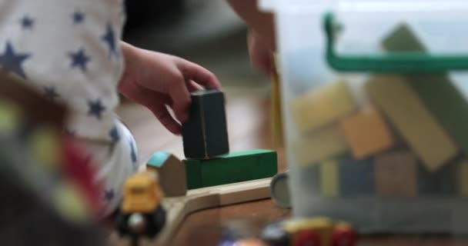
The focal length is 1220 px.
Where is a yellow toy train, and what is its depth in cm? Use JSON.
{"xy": [141, 206], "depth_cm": 88.4}
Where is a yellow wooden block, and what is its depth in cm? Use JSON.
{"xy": [412, 120], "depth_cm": 90.0}
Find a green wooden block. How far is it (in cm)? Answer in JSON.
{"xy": [435, 89], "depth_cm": 89.7}
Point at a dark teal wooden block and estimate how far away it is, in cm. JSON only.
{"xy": [205, 126], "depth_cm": 108.0}
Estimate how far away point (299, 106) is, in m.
0.916
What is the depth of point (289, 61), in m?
0.912
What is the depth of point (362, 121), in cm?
90.4
